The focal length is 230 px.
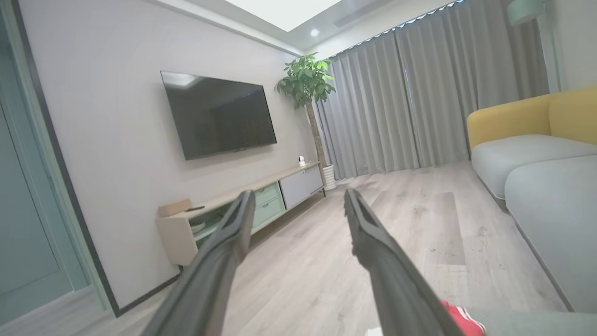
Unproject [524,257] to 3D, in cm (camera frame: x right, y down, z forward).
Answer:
(105.8, 36.9, 101.6)

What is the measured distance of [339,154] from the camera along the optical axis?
4026mm

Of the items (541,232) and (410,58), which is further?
(410,58)

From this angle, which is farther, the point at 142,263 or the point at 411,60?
the point at 411,60

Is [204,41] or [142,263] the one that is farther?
[204,41]

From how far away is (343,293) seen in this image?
112.7cm

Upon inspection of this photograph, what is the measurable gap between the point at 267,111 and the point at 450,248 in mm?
2242

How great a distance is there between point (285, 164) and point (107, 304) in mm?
2176

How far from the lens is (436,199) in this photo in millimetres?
2013

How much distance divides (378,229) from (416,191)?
2.58 m

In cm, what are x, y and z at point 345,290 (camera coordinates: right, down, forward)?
(23.7, 56.7, 114.5)

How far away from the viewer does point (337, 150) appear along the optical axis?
402.3 cm

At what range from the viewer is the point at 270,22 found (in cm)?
256.0

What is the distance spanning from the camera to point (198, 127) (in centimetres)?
191.1

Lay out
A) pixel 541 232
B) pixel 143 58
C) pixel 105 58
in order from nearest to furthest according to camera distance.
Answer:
pixel 541 232
pixel 105 58
pixel 143 58

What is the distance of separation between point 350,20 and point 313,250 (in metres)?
3.24

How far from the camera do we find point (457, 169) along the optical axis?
2.77 m

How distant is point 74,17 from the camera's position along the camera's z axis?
53.28 inches

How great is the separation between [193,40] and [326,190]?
7.869 feet

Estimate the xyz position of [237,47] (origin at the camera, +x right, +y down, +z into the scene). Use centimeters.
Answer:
(-69.1, -148.1, 253.6)

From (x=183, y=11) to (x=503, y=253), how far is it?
2938 millimetres

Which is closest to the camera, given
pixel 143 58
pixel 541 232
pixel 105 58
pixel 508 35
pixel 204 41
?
pixel 541 232

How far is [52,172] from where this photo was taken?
4.093 feet
